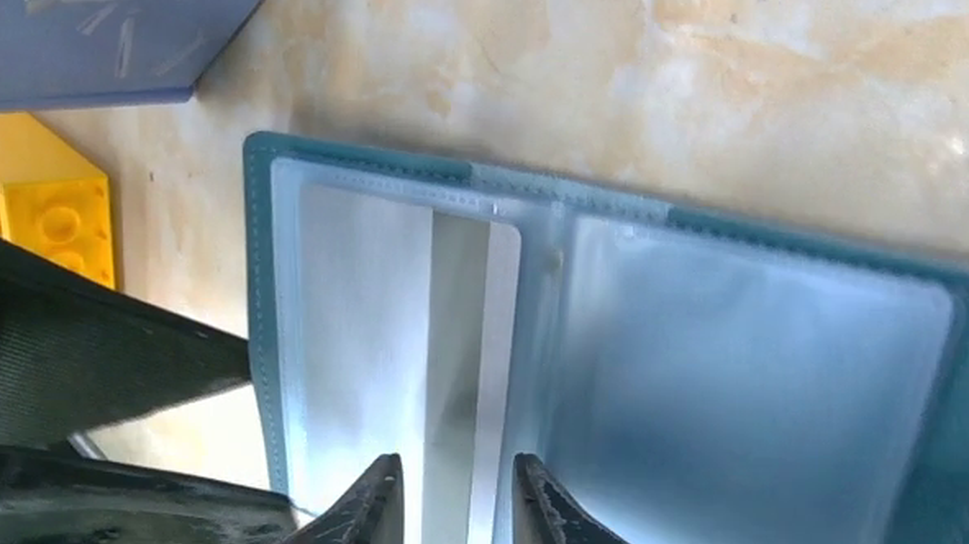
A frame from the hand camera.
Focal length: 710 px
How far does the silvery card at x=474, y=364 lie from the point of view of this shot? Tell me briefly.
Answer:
Approximately 14.7 cm.
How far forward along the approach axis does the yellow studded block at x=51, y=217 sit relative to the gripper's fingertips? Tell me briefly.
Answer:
10.5 cm ahead.
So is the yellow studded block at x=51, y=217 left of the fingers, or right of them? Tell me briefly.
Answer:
Left!
